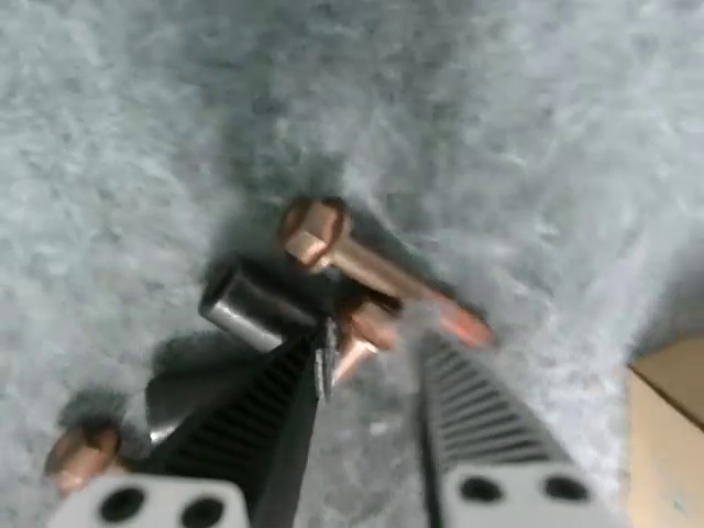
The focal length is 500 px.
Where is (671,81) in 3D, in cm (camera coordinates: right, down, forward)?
(9.0, -5.1, 14.0)

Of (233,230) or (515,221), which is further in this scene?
(515,221)

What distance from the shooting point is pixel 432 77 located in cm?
12.1

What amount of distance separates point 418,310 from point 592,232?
6.2cm

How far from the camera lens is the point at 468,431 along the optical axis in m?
0.08

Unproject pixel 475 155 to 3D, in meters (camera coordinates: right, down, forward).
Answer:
(0.033, -0.029, 0.132)

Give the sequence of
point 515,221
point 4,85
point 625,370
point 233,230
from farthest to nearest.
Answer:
point 625,370
point 515,221
point 233,230
point 4,85

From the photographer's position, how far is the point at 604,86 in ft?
0.44

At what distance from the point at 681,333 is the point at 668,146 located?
0.240 ft

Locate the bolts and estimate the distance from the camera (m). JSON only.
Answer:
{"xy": [378, 270], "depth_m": 0.128}

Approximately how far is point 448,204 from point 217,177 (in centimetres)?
6.1

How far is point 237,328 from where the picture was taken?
11.9 centimetres

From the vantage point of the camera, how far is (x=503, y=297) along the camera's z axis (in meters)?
0.15

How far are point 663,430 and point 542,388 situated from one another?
0.04 m

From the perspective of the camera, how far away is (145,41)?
0.337 feet

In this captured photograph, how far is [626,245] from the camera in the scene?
0.16 metres

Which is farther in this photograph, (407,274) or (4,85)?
(407,274)

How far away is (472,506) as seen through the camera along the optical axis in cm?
6.5
